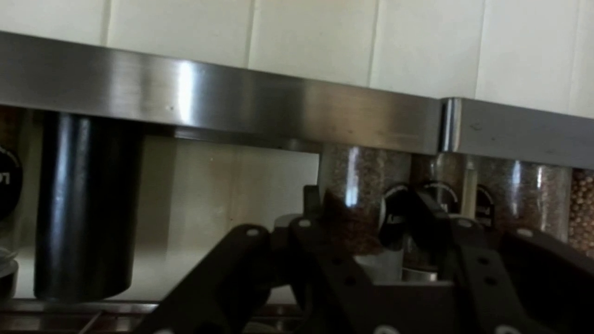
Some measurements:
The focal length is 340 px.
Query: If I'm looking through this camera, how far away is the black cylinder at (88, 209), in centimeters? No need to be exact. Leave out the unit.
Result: 14
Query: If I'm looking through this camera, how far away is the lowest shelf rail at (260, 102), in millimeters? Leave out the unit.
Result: 131
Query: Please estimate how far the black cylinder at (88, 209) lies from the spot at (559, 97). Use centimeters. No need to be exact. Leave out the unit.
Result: 32
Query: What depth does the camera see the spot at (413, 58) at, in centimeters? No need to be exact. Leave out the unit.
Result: 24
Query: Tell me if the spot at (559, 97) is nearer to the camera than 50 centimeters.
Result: yes
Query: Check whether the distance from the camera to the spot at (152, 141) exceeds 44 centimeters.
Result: no
